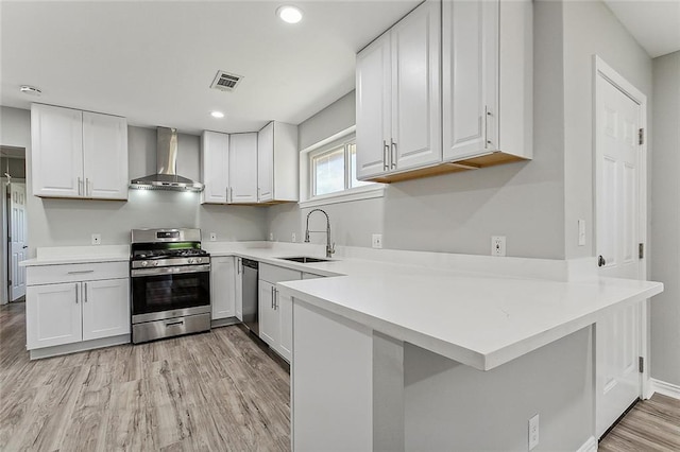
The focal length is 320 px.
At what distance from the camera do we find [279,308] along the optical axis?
8.77 feet

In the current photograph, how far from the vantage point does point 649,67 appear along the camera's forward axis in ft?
7.43

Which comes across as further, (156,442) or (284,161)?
(284,161)

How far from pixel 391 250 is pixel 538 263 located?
3.51ft

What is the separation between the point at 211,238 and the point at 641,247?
4.39m

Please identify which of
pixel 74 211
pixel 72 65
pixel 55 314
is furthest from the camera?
pixel 74 211

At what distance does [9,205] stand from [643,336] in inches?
309

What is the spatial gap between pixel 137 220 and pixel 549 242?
166 inches

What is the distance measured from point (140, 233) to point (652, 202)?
4.80 meters

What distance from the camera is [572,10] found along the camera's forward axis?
1.57 meters

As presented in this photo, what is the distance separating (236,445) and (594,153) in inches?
96.2

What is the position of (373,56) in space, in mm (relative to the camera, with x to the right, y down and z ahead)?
(220, -1114, 2117)

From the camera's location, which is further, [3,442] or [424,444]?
[3,442]

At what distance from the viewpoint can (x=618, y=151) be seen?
1930 mm

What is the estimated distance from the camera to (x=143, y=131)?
13.1 ft

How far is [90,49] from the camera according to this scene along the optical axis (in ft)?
7.32

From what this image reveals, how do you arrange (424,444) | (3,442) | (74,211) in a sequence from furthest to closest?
(74,211) > (3,442) > (424,444)

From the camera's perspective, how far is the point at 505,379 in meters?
1.22

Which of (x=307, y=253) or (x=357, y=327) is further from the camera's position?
(x=307, y=253)

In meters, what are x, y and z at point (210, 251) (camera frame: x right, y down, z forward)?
(-1.68, 0.34, 4.18)

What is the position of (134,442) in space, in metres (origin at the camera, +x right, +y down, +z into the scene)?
(-1.12, 1.18, 1.75)

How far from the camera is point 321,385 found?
1.29 meters

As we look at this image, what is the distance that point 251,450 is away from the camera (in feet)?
5.53
